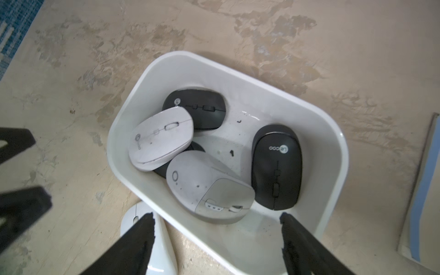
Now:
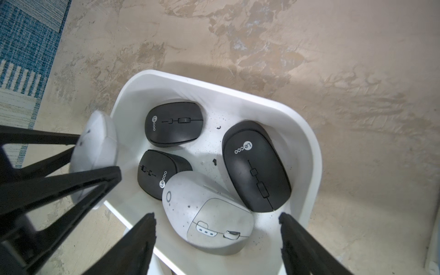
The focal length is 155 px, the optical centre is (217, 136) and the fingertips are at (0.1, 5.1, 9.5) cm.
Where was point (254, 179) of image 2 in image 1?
[273, 178]
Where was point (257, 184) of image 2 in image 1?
[273, 184]
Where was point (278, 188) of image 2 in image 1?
[289, 192]
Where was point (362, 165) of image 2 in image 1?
[358, 169]
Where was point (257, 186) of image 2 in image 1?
[273, 185]
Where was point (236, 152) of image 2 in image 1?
[269, 150]
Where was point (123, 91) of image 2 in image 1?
[150, 68]
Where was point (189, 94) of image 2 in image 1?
[217, 84]
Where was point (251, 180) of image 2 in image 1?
[270, 178]
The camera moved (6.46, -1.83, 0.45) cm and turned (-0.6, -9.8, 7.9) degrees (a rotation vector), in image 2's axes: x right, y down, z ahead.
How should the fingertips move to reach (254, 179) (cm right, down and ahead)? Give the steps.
Same point in image 1: (273, 178)
Lens distortion: small
Without the rotation = (273, 178) rotated by (0.6, 9.8, -7.9) degrees = (311, 169)
Disparity in x = 311 - 254 = 57 px
Pixels from centre = 311 - 217 = 94 px
Depth = (focal length × move right - pixels from centre × move ahead) / disparity = (155 × 6.46 - 94 × 0.45) / 57 = (1001.3 - 42.3) / 57 = 959 / 57 = 16.8 cm
Right of the camera ≈ 4.0 cm
Down from the camera ≈ 4.4 cm
From the fingertips = (right, down, depth) - fingertips = (4.0, 4.4, 16.8) - (0.1, 5.1, 9.5) = (3.9, -0.7, 7.3) cm
Between the fingers? no
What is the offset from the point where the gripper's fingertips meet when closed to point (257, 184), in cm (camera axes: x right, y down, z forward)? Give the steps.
Same point in image 1: (273, 184)
Lens distortion: small
Without the rotation = (273, 184) rotated by (0.6, 9.8, -7.9) degrees = (312, 176)
Disparity in x = 312 - 257 = 55 px
Pixels from centre = 312 - 217 = 95 px
Depth = (focal length × move right - pixels from centre × move ahead) / disparity = (155 × 6.46 - 95 × 0.45) / 55 = (1001.3 - 42.75) / 55 = 958.55 / 55 = 17.4 cm
Right of the camera ≈ 4.5 cm
Down from the camera ≈ 5.1 cm
From the fingertips = (right, down, depth) - fingertips = (4.5, 5.1, 17.4) - (0.1, 5.1, 9.5) = (4.4, 0.0, 7.9) cm
Between the fingers? no
